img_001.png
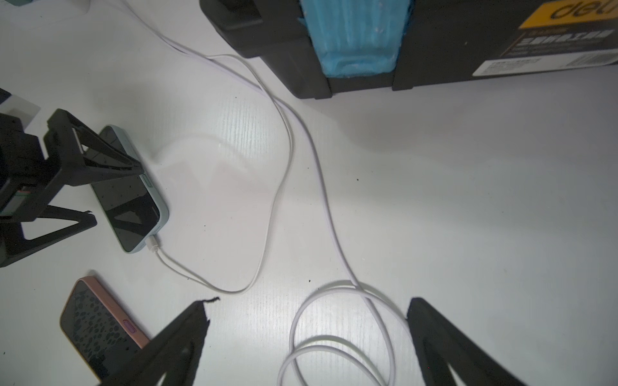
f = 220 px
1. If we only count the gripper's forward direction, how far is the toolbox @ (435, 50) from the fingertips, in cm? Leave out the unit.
9.7
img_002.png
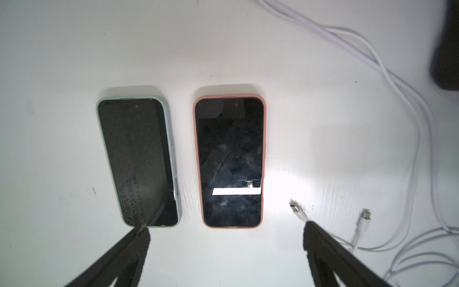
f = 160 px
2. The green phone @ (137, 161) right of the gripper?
No
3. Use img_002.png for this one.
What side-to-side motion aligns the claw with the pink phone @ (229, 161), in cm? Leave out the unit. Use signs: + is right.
0.2
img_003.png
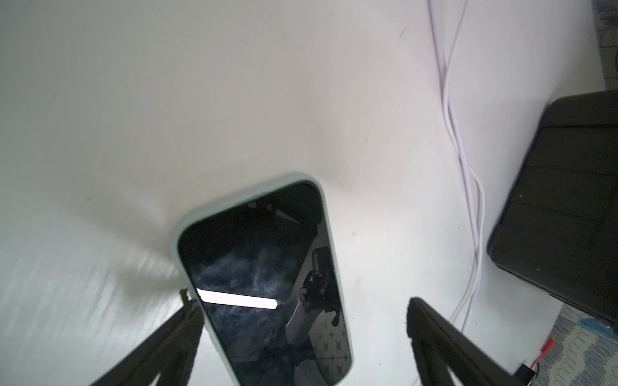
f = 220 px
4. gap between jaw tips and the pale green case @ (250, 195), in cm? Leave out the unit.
5.5
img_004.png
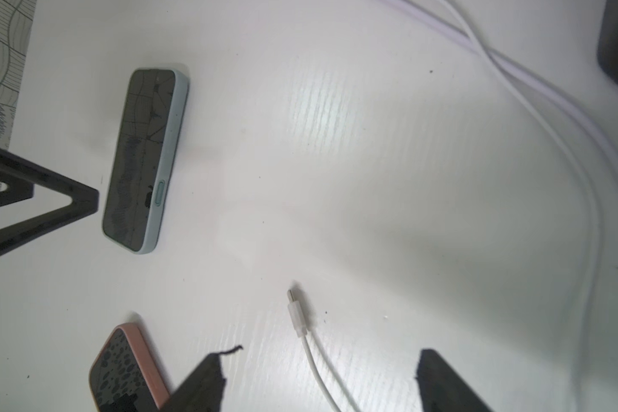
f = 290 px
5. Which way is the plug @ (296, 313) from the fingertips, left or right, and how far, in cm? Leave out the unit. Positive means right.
-1.4
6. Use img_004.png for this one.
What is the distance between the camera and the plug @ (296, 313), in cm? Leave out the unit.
17.2
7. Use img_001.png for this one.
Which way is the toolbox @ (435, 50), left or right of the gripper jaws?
right
